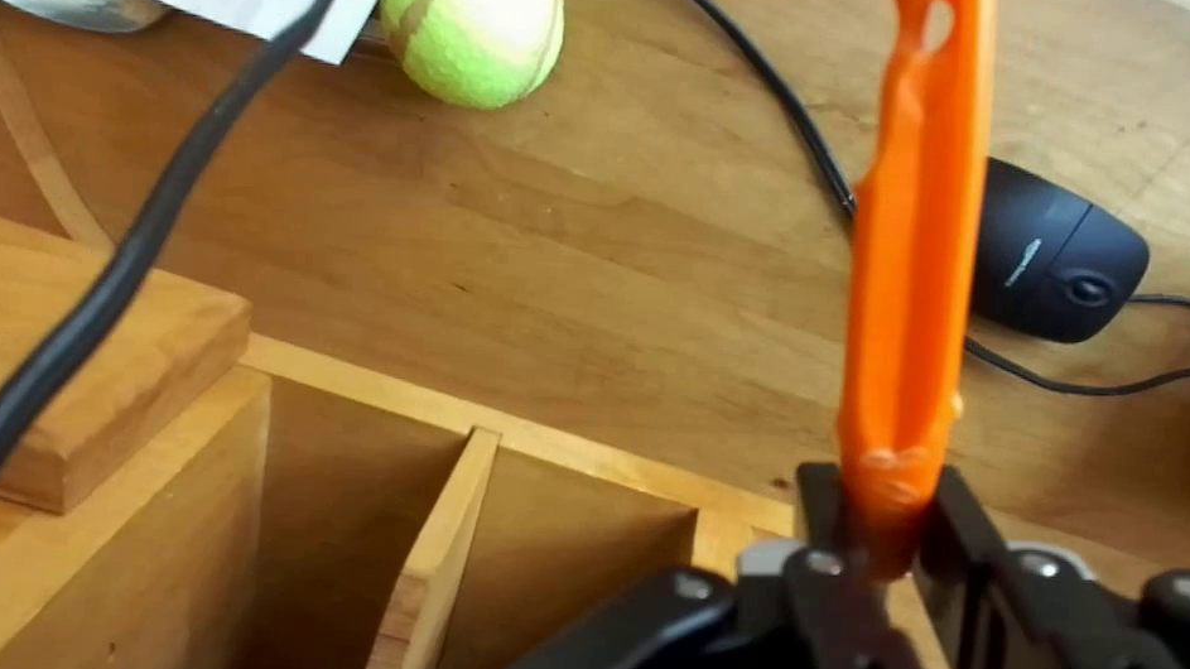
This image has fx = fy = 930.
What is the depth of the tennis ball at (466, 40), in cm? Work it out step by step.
Physical size ~ 6.0 cm
Endpoints: (389, 40), (563, 40)
Size in the image = 563 - 389 = 174 px
Depth = focal length * physical size / size in the image = 930 * 6.0 / 174 = 32.1 cm
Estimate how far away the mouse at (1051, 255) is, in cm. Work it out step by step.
Physical size ~ 6.0 cm
Endpoints: (1020, 332), (1076, 196)
Size in the image = sqrt((1076 - 1020)**2 + (332 - 196)**2) = 147 px
Depth = focal length * physical size / size in the image = 930 * 6.0 / 147 = 38.0 cm
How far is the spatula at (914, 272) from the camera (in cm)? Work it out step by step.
Physical size ~ 1.7 cm
Endpoints: (853, 265), (971, 279)
Size in the image = sqrt((971 - 853)**2 + (279 - 265)**2) = 119 px
Depth = focal length * physical size / size in the image = 930 * 1.7 / 119 = 13.3 cm
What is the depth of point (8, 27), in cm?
37.7
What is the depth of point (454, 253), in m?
0.420
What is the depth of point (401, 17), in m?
0.313
